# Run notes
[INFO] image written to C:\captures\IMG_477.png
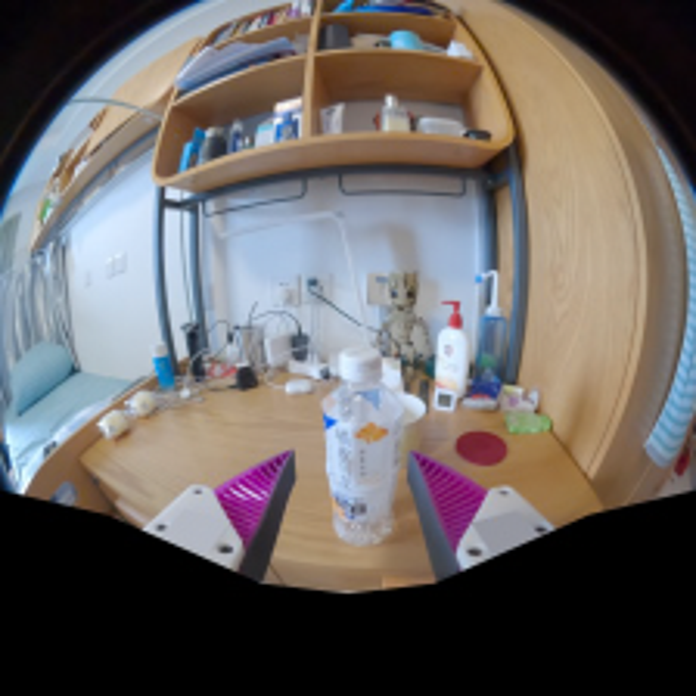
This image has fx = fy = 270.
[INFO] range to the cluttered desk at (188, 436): 41.2 centimeters
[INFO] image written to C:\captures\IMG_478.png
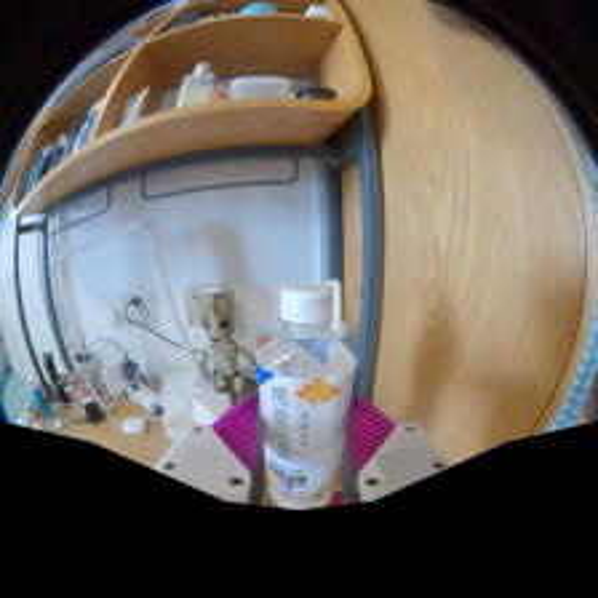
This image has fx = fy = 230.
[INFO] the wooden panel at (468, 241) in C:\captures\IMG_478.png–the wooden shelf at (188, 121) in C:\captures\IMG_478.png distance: 35.9 centimeters
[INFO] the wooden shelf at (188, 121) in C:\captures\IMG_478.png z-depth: 20.8 centimeters
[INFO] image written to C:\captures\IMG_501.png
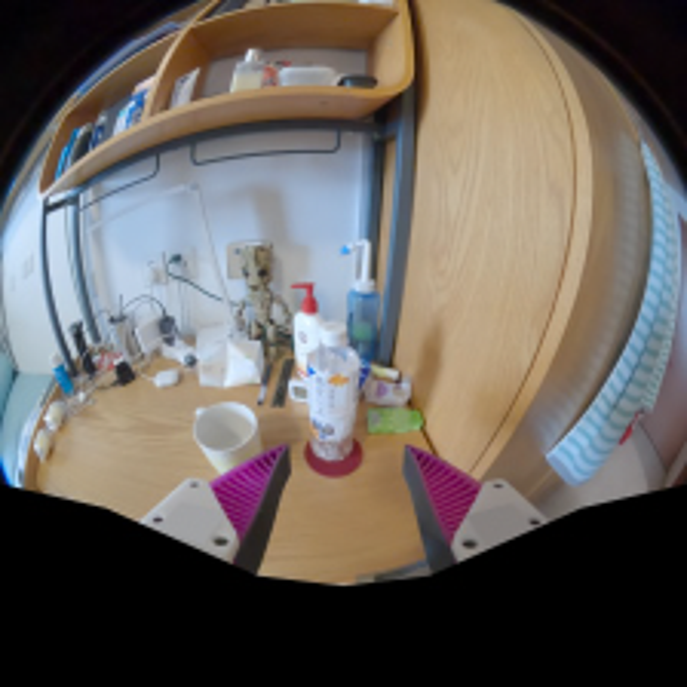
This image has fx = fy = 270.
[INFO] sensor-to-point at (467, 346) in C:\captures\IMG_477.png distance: 48.0 centimeters
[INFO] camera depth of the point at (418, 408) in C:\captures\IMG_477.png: 36.3 centimeters
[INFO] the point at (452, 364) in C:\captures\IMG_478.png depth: 21.2 centimeters
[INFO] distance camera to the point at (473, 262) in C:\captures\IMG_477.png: 65.8 centimeters
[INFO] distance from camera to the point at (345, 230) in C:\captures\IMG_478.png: 47.0 centimeters
